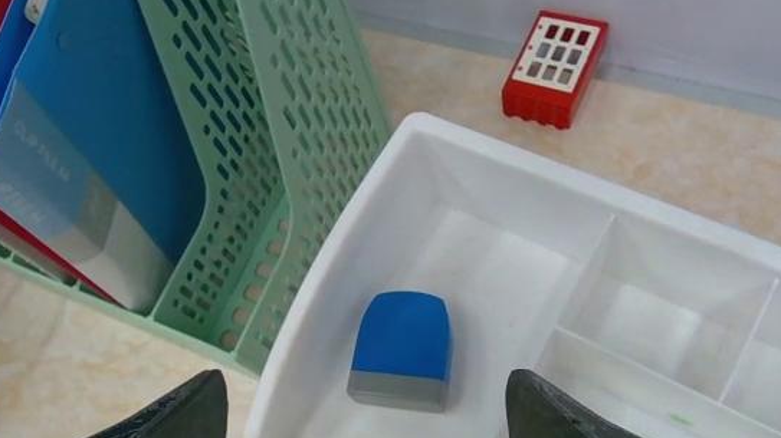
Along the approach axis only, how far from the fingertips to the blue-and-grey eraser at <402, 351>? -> ~8.2 centimetres
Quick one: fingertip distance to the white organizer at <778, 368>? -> ~20.7 centimetres
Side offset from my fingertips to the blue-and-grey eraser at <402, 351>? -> right by 1.3 centimetres
